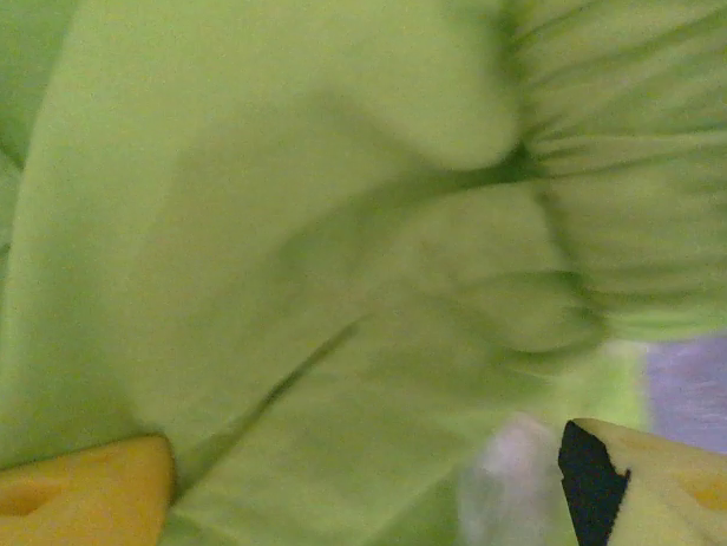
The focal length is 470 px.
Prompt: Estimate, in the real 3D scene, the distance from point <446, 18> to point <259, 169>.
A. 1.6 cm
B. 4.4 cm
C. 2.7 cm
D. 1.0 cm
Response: B. 4.4 cm

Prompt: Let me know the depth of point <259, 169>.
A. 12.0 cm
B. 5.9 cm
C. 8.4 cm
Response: C. 8.4 cm

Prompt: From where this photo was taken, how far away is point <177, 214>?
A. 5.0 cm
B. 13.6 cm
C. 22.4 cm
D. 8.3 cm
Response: D. 8.3 cm

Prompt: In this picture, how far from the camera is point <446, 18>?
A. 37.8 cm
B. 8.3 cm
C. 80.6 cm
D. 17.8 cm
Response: B. 8.3 cm

